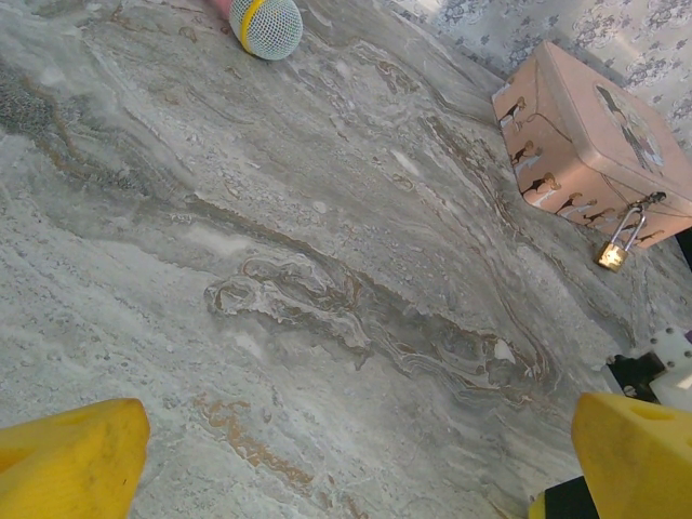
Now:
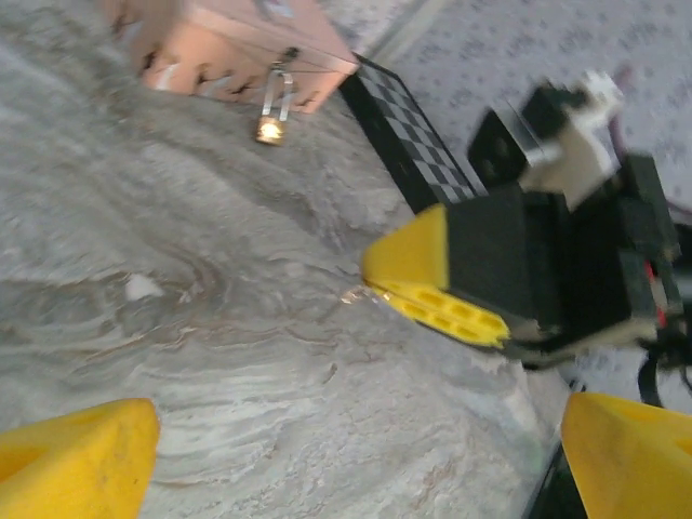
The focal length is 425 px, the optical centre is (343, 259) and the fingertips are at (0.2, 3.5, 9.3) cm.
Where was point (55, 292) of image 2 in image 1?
[458, 332]
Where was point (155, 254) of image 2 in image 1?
[514, 330]
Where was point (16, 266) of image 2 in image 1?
[443, 307]
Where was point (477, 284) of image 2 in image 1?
out of view
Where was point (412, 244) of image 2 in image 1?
out of view
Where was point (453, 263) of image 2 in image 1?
out of view
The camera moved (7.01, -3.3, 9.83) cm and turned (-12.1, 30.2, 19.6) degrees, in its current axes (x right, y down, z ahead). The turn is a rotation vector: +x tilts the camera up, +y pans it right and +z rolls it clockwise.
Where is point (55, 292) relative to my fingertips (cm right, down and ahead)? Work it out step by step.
In image 1: (458, 332)
Lens distortion: small
With the camera's turn undone = (458, 332) rotated by (12.1, -30.2, -19.6) degrees = (234, 238)
Parallax in x = 234 - 55 = 179 px
Pixels from centre = 234 - 343 = -109 px
Depth = (focal length * move right - pixels from centre * move ahead) / parallax = (425 * 7.01 - (-109) * 9.83) / 179 = (2979.25 - (-1071.47)) / 179 = 4050.72 / 179 = 22.6 cm
Right of the camera ~ -15.5 cm
Down from the camera ~ 1.8 cm
Offset = (right, down, depth) - fingertips = (-15.5, 1.8, 22.6) - (0.2, 3.5, 9.3) = (-15.7, -1.7, 13.3) cm
Would the fingertips close on that exact spot? no
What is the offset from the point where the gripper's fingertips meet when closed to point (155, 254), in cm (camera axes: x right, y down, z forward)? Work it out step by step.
In image 1: (514, 330)
Lens distortion: small
With the camera's turn undone = (514, 330) rotated by (12.1, -30.2, -19.6) degrees = (282, 218)
Parallax in x = 282 - 155 = 127 px
Pixels from centre = 282 - 343 = -61 px
Depth = (focal length * move right - pixels from centre * move ahead) / parallax = (425 * 7.01 - (-61) * 9.83) / 127 = (2979.25 - (-599.63)) / 127 = 3578.88 / 127 = 28.2 cm
Right of the camera = (x - centre x) * depth / focal length = (155 - 343) * 28.2 / 425 = -12.5 cm
Down from the camera = (y - centre y) * depth / focal length = (254 - 259) * 28.2 / 425 = -0.3 cm
Offset = (right, down, depth) - fingertips = (-12.5, -0.3, 28.2) - (0.2, 3.5, 9.3) = (-12.7, -3.8, 18.9) cm
Would the fingertips close on that exact spot? no
